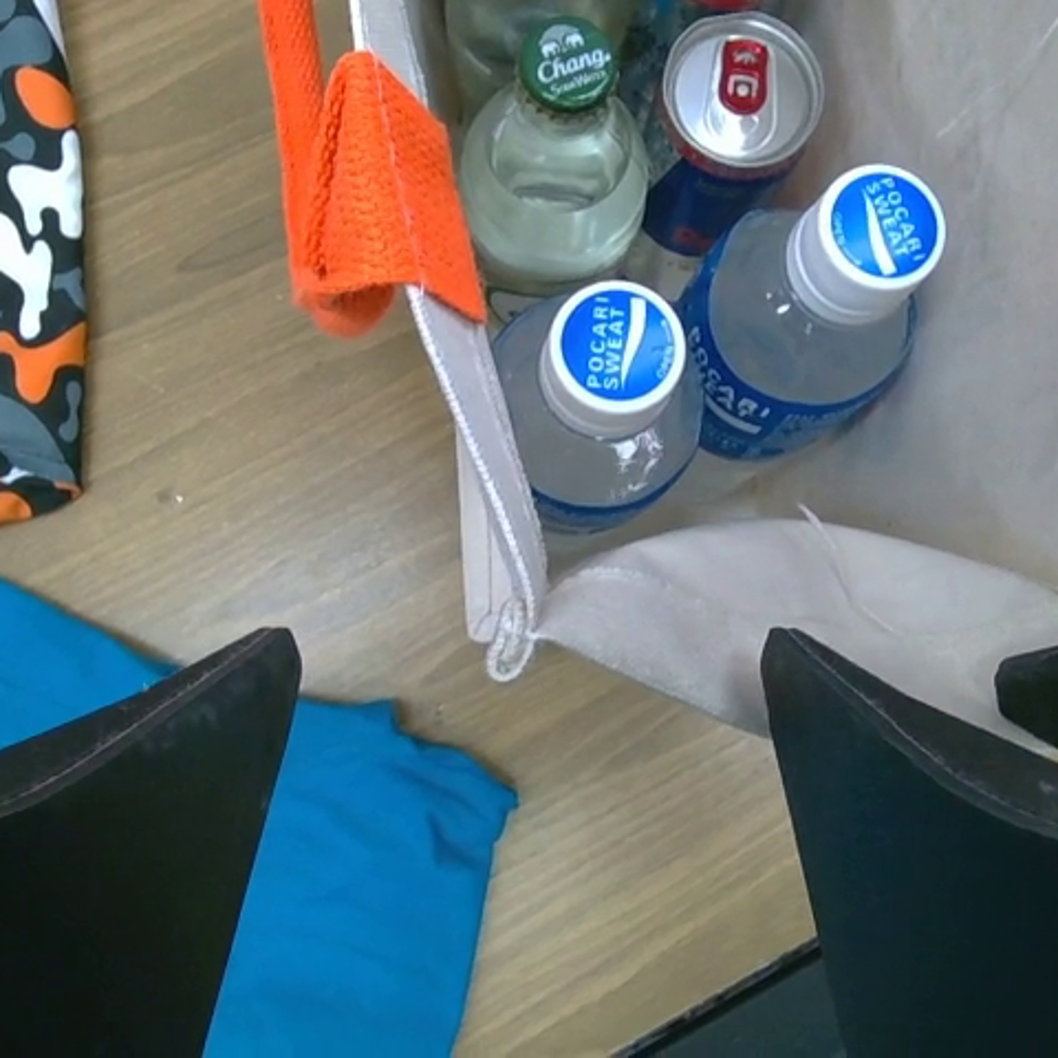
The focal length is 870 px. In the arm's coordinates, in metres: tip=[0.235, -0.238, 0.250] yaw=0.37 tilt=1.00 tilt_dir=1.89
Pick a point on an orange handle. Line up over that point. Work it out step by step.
Orange handle: at (373, 219)
Spot straight below the gripper: (526, 648)
Gap right in the picture ≈ -0.025 m
Gap up in the picture ≈ 0.066 m
Picture right, in the arm's axes = (cos(yaw), sin(yaw)) = (cos(0.37), sin(0.37)) = (0.932, 0.362)
Picture up, in the arm's axes = (-sin(yaw), cos(yaw)) = (-0.362, 0.932)
Move = gap right × picture right + gap up × picture up = -0.025 × (0.932, 0.362) + 0.066 × (-0.362, 0.932) = (-0.047, 0.052) m
New position = tip + move = (0.235, -0.238) + (-0.047, 0.052) = (0.188, -0.186) m
Length of the move = √((-0.047)² + 0.052²) = 0.070 m
Lined up before the move (within 0.02 m)? 0.070 ≥ 0.02, so no
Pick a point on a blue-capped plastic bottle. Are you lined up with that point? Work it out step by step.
Blue-capped plastic bottle: at (801, 307)
Spot straight below the gripper: (526, 648)
Gap right in the picture ≈ 0.068 m
Gap up in the picture ≈ 0.083 m
Picture right, in the arm's axes = (cos(yaw), sin(yaw)) = (cos(0.37), sin(0.37)) = (0.932, 0.362)
Picture up, in the arm's axes = (-sin(yaw), cos(yaw)) = (-0.362, 0.932)
Move = gap right × picture right + gap up × picture up = 0.068 × (0.932, 0.362) + 0.083 × (-0.362, 0.932) = (0.033, 0.102) m
New position = tip + move = (0.235, -0.238) + (0.033, 0.102) = (0.268, -0.136) m
Length of the move = √(0.033² + 0.102²) = 0.107 m
Lined up (within 0.02 m)? 0.107 ≥ 0.02, so no
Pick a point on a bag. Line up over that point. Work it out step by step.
Bag: at (1034, 497)
Spot straight below the gripper: (526, 648)
Gap right in the picture ≈ 0.114 m
Gap up in the picture ≈ 0.034 m
Picture right, in the arm's axes = (cos(yaw), sin(yaw)) = (cos(0.37), sin(0.37)) = (0.932, 0.362)
Picture up, in the arm's axes = (-sin(yaw), cos(yaw)) = (-0.362, 0.932)
Move = gap right × picture right + gap up × picture up = 0.114 × (0.932, 0.362) + 0.034 × (-0.362, 0.932) = (0.094, 0.073) m
New position = tip + move = (0.235, -0.238) + (0.094, 0.073) = (0.329, -0.165) m
Length of the move = √(0.094² + 0.073²) = 0.119 m
Lined up before the move (within 0.02 m)? 0.119 ≥ 0.02, so no
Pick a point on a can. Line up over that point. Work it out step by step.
Can: at (741, 87)
Spot straight below the gripper: (526, 648)
Gap right in the picture ≈ 0.070 m
Gap up in the picture ≈ 0.175 m
Picture right, in the arm's axes = (cos(yaw), sin(yaw)) = (cos(0.37), sin(0.37)) = (0.932, 0.362)
Picture up, in the arm's axes = (-sin(yaw), cos(yaw)) = (-0.362, 0.932)
Move = gap right × picture right + gap up × picture up = 0.070 × (0.932, 0.362) + 0.175 × (-0.362, 0.932) = (0.002, 0.188) m
New position = tip + move = (0.235, -0.238) + (0.002, 0.188) = (0.237, -0.050) m
Length of the move = √(0.002² + 0.188²) = 0.188 m
Lined up before the move (within 0.02 m)? 0.188 ≥ 0.02, so no
